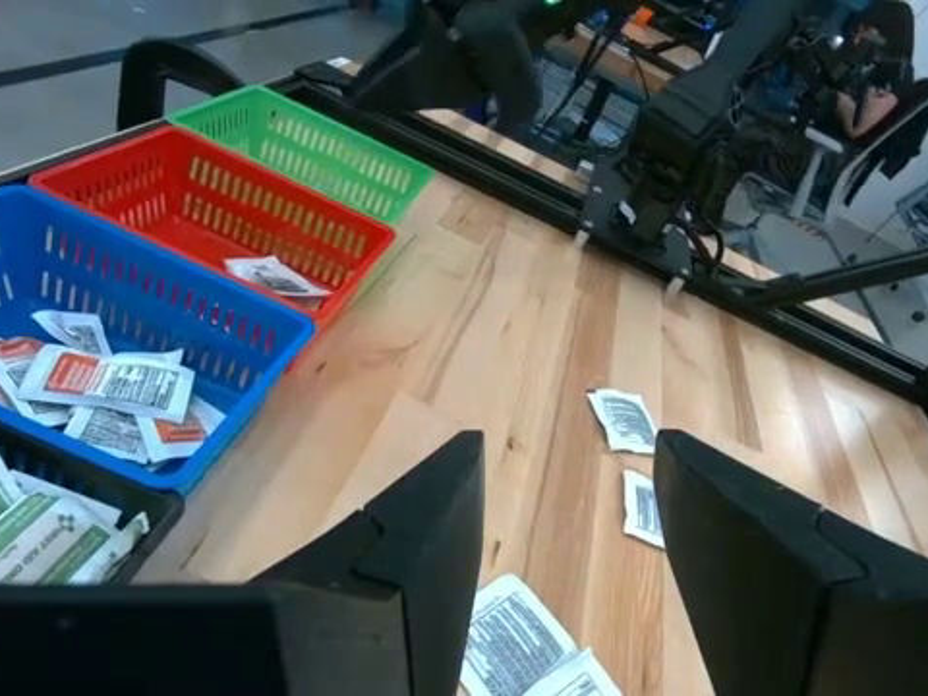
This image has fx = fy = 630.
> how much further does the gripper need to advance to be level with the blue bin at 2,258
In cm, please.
Roughly 18.4 cm ahead of the tips.
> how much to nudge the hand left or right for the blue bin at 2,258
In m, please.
For the blue bin at 2,258: 0.246 m to the left.
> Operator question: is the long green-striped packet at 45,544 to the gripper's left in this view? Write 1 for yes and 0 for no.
1
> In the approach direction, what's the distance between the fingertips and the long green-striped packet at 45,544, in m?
Approx. 0.063 m.
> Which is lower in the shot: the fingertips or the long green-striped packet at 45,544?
The long green-striped packet at 45,544 is lower in the shot.
